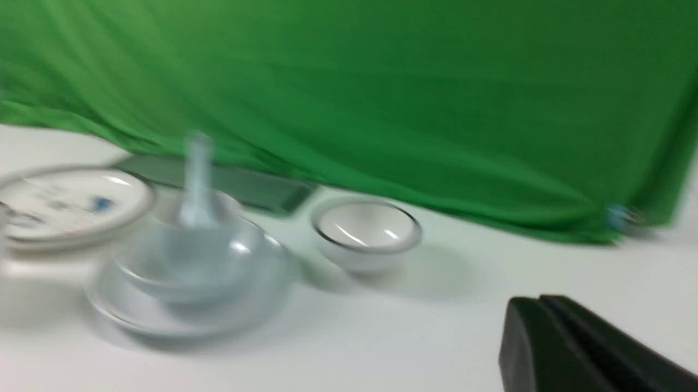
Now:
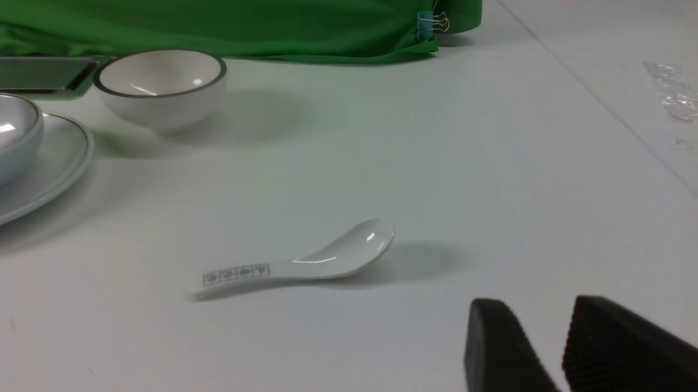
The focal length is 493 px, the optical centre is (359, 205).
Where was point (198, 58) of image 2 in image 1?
[397, 216]
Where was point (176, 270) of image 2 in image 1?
out of view
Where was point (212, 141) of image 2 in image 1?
[390, 290]
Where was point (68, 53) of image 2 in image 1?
[290, 176]
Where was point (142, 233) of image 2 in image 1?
[319, 371]
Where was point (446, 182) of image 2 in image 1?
out of view
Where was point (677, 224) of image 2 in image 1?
out of view
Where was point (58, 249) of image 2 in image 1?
[253, 367]
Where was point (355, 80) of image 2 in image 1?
[531, 255]
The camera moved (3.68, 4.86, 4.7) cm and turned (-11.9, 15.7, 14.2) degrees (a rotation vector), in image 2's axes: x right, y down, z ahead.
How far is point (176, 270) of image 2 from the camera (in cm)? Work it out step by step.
Same point in image 1: out of view, so can't triangulate
Estimated depth ≈ 32.4 cm
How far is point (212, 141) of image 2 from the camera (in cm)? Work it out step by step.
Same point in image 1: (390, 290)
Lens distortion: small
With the camera's turn undone = (390, 290) rotated by (11.9, -15.7, -14.2) degrees = (262, 194)
Shift in y = 194 − 141 = 53 px
Pixels from centre = 194 − 205 = -11 px
Depth = (focal length × move down − pixels from centre × move ahead) / shift = (493 × 4.86 − (-11) × 4.7) / 53 = (2395.98 − (-51.7)) / 53 = 2447.68 / 53 = 46.2 cm
